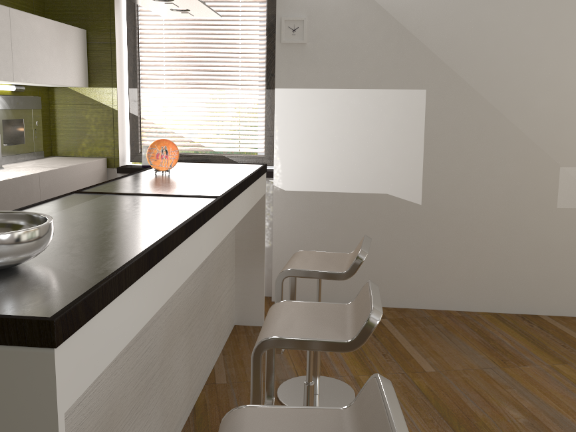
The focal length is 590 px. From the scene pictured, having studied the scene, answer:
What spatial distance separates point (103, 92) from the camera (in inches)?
180

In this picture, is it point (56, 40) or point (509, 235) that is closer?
point (56, 40)

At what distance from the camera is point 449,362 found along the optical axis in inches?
142

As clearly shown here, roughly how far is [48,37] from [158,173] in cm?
145

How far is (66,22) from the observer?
4506 mm

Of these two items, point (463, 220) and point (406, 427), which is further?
point (463, 220)

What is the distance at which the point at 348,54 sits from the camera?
4250 mm

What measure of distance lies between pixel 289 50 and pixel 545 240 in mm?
2340

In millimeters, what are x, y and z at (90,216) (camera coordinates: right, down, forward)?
(-679, 3, 2018)

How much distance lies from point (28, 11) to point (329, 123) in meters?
2.35

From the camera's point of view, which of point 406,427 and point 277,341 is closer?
point 406,427

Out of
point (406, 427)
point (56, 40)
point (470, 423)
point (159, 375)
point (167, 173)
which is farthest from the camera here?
point (56, 40)

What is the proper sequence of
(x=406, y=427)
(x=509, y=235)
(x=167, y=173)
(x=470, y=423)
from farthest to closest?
(x=509, y=235) → (x=167, y=173) → (x=470, y=423) → (x=406, y=427)

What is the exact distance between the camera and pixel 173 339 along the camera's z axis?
2585 millimetres

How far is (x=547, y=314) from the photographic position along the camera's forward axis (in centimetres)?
446

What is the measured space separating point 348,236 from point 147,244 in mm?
2971

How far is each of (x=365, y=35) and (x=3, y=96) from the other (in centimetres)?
254

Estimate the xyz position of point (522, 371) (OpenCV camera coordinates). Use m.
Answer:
(1.38, 0.92, 3.50)

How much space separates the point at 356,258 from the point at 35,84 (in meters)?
2.69

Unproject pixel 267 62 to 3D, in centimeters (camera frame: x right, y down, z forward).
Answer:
(-16, -119, 457)

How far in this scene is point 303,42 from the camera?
13.9 feet

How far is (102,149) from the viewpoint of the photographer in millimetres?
4661

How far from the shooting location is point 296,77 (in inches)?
170
